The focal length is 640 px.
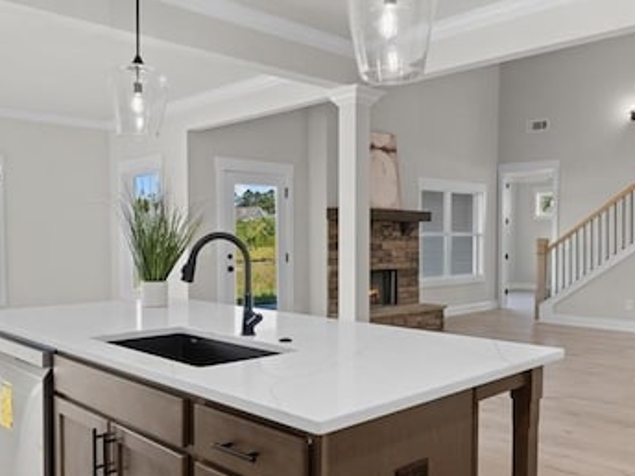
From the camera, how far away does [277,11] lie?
444cm

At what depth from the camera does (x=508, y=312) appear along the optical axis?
9.74m

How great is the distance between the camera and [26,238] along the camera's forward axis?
7.23 meters

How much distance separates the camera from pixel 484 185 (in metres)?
10.1

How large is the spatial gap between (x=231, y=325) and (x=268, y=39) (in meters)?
2.68

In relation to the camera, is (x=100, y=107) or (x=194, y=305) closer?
(x=194, y=305)

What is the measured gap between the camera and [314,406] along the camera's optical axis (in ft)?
4.47

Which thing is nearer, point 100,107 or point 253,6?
point 253,6

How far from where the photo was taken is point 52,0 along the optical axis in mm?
3471

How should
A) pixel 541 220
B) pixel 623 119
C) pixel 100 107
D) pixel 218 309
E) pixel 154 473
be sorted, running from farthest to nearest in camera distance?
1. pixel 541 220
2. pixel 623 119
3. pixel 100 107
4. pixel 218 309
5. pixel 154 473

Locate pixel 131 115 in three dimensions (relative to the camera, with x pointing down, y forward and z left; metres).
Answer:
(-0.60, 3.20, 0.91)

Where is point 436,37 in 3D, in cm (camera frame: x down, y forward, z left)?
(-146, 474, -87)

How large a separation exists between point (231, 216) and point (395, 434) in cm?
589

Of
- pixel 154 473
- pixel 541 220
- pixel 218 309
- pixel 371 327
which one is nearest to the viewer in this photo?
pixel 154 473

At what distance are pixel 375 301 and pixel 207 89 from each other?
11.1ft

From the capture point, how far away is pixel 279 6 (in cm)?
433

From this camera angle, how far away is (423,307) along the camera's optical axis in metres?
7.95

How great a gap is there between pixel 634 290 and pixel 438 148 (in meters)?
3.21

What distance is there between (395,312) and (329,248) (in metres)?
1.09

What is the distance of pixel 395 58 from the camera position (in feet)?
6.93

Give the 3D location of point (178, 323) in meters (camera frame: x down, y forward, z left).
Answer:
(0.35, 2.59, 0.56)

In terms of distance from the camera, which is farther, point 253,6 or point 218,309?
point 253,6

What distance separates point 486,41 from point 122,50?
2.74 meters
